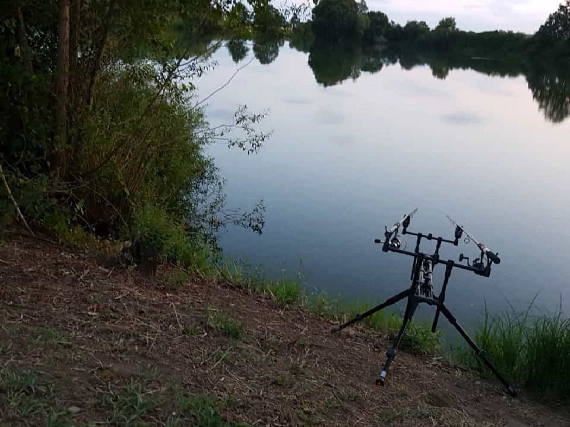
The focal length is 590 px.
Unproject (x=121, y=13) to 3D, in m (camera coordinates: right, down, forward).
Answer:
(-1.54, -1.89, 5.58)

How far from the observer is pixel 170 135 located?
286 inches

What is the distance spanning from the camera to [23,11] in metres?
5.44

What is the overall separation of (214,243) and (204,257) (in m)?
2.04

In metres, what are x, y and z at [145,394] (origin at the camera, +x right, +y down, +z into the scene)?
(-0.64, 0.82, 2.68)

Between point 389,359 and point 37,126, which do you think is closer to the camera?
point 389,359

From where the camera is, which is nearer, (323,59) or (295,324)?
(295,324)

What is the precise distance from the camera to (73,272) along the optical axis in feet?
14.1

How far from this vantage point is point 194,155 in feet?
30.6

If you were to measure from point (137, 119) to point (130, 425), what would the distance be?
4377 mm

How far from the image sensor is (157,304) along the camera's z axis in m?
4.02

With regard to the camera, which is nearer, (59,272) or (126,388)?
(126,388)

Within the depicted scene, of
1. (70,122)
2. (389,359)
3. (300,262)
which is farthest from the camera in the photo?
(300,262)

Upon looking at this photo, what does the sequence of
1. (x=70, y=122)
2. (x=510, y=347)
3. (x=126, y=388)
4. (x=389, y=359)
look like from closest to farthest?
(x=126, y=388), (x=389, y=359), (x=510, y=347), (x=70, y=122)

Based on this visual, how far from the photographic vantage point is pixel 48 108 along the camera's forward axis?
5461 millimetres

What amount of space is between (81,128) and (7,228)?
3.80 feet

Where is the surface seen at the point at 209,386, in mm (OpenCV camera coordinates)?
(-379, 866, 2951)

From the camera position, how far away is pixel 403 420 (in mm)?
3135

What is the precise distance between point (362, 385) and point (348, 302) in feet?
10.0

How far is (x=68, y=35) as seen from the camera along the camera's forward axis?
17.6ft

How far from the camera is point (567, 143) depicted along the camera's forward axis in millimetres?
18531

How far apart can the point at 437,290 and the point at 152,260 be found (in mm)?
3774

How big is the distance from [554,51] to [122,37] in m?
50.4
